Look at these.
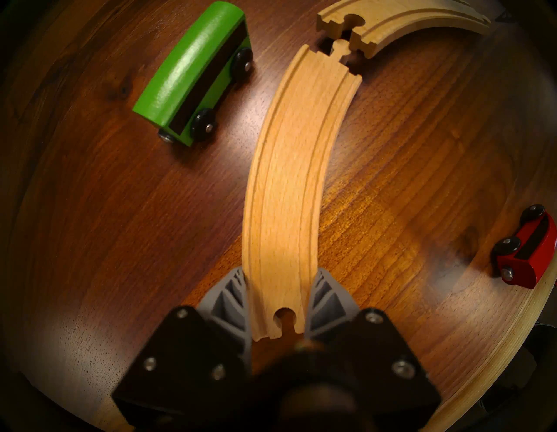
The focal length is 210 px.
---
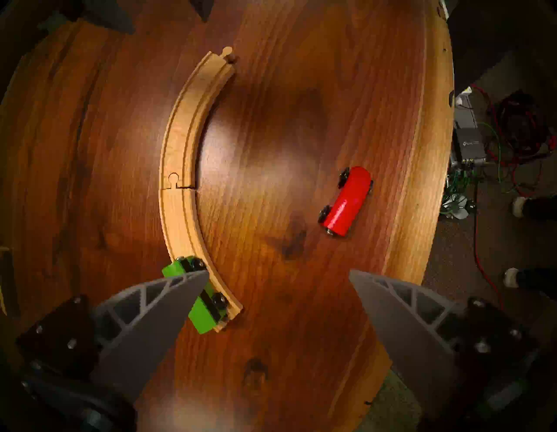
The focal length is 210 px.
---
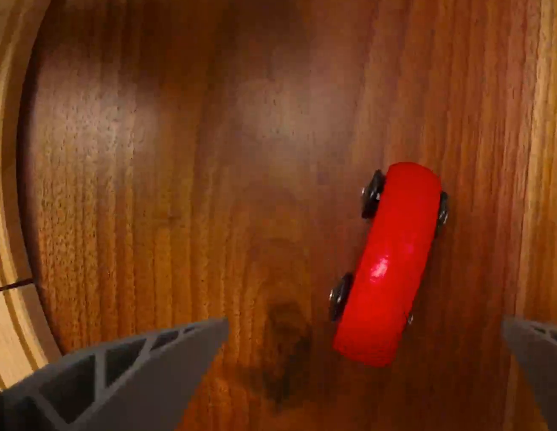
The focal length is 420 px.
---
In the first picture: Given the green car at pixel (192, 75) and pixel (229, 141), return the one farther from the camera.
pixel (229, 141)

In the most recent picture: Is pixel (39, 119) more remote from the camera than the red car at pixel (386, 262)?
yes

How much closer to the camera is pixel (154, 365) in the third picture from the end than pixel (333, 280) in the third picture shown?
11.6 cm

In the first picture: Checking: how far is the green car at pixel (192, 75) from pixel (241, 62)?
3.4 cm

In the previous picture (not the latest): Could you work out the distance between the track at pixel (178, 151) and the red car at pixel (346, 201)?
18.3 cm

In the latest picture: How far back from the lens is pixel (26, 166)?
19.5 cm

